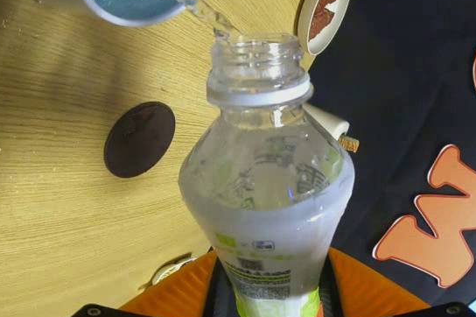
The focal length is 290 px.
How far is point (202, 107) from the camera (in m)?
0.414
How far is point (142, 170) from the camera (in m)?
0.351
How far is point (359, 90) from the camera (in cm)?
67.6
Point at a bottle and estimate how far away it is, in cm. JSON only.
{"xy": [266, 173], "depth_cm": 8.3}
